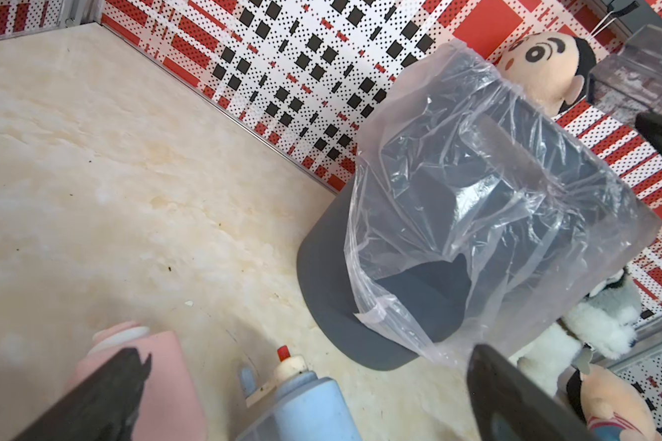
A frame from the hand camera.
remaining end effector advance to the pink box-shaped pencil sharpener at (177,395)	4.9 cm
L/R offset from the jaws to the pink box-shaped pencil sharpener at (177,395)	left by 6.8 cm
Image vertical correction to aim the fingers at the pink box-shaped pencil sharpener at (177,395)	down
